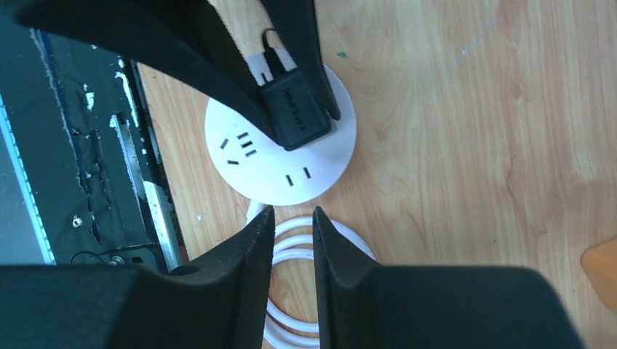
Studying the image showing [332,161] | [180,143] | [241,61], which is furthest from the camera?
[180,143]

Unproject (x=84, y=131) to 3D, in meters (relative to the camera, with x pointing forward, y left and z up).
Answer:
(0.257, 0.182, 0.034)

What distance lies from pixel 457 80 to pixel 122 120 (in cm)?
25.4

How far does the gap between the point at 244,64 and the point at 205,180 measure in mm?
120

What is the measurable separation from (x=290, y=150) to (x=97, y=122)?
194 millimetres

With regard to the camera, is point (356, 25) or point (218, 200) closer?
point (356, 25)

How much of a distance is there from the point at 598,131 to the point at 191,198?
0.286 m

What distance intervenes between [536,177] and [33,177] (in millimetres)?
394

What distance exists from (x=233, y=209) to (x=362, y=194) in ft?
0.329

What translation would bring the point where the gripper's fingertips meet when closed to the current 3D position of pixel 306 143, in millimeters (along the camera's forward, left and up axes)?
(3, -7, 34)

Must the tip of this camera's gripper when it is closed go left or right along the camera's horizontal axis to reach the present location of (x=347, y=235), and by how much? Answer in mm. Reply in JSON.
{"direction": "right", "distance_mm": 37}

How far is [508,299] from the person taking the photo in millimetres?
32

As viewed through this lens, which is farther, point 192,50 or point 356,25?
point 356,25

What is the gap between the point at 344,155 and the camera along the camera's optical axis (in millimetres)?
198

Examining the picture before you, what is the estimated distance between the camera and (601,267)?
0.194m

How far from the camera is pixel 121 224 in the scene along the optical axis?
0.266 meters

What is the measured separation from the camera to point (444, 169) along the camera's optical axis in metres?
0.216

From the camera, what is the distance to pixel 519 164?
8.20 inches

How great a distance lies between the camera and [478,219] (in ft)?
0.714

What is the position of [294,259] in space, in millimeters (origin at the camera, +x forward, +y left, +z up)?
(244, 9, -67)

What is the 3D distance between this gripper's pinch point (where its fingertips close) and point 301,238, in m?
0.091

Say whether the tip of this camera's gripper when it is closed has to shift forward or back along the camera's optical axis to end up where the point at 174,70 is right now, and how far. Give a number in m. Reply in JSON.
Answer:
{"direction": "back", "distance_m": 0.042}

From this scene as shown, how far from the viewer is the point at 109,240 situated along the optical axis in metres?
0.267

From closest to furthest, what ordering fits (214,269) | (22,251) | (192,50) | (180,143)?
(214,269), (192,50), (180,143), (22,251)

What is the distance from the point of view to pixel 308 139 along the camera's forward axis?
0.496 ft

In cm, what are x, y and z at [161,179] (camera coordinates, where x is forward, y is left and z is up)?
(25.6, 11.8, -0.6)

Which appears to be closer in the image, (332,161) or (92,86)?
(332,161)
